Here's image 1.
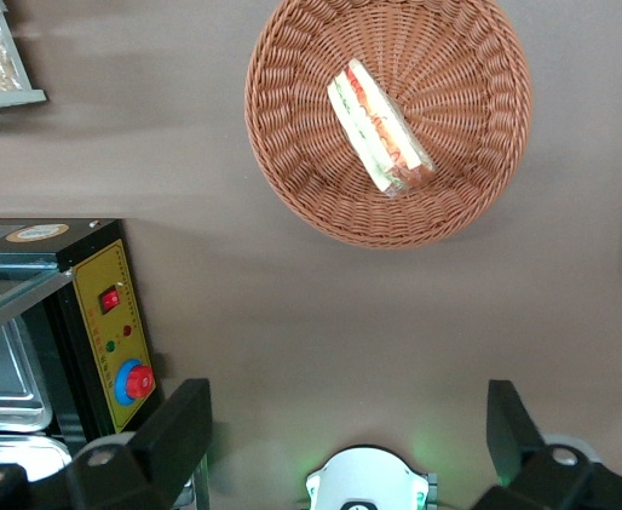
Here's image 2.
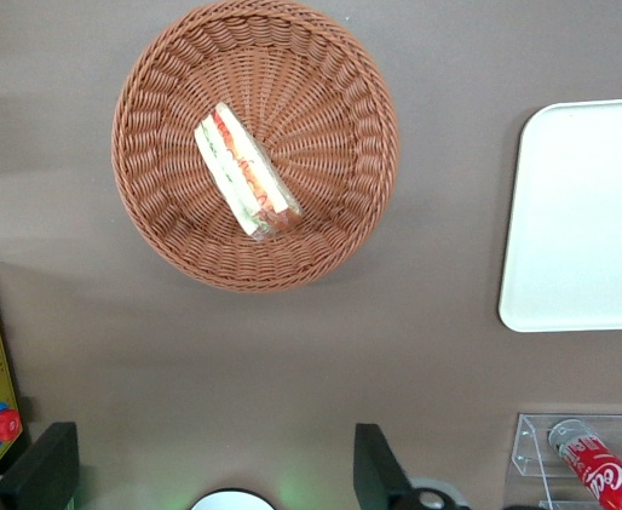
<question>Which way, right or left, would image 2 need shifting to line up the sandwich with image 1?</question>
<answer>right</answer>
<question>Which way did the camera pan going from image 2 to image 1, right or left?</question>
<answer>left</answer>
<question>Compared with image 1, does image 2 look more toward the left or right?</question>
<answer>right</answer>
